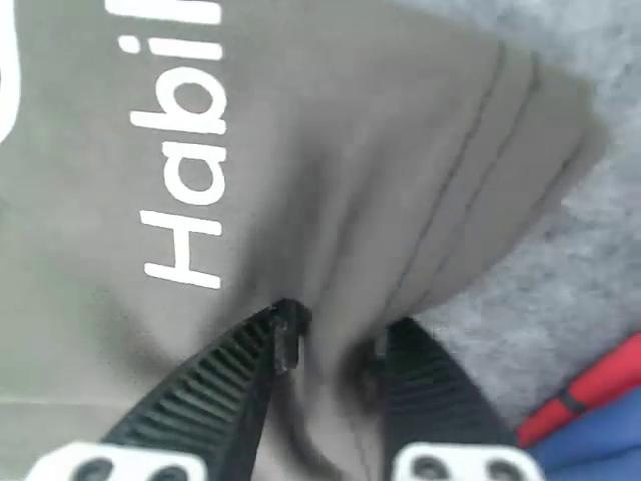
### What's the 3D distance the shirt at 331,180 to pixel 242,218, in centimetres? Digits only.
2.8

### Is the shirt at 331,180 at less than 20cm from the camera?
yes

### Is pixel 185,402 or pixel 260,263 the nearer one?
pixel 185,402

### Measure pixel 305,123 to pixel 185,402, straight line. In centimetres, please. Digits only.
6.8

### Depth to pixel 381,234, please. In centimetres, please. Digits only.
11.6

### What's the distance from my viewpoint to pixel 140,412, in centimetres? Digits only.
8.6

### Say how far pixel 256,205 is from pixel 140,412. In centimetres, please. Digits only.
5.7

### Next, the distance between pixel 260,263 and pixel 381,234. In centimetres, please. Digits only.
3.7

